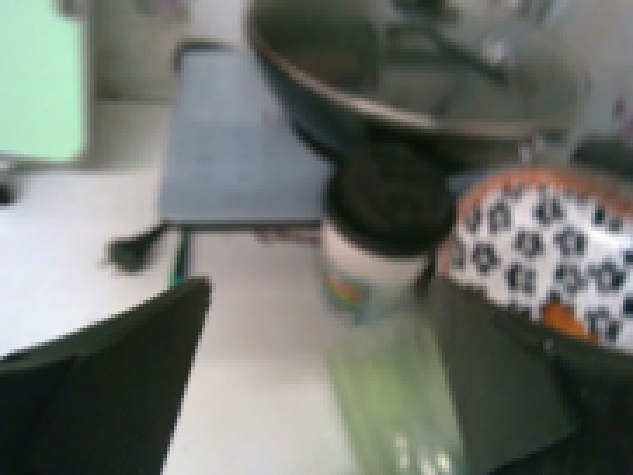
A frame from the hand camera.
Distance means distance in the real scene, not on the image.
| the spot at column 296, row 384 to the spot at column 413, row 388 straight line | 81 mm |
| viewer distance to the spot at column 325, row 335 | 303 mm |
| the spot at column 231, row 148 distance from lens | 353 mm |
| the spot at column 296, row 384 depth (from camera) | 277 mm |
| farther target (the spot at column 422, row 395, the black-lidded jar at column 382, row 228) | The spot at column 422, row 395 |
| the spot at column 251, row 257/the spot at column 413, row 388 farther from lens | The spot at column 251, row 257 |
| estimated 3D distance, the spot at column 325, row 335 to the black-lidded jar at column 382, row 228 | 117 mm |
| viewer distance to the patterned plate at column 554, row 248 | 316 mm |
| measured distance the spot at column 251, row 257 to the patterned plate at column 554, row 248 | 253 mm |
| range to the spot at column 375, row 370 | 276 mm |
